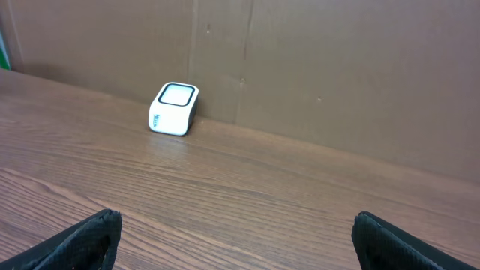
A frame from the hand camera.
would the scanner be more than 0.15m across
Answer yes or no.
No

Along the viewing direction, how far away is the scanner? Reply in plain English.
Relative to the camera, the scanner sits at a depth of 0.532m.

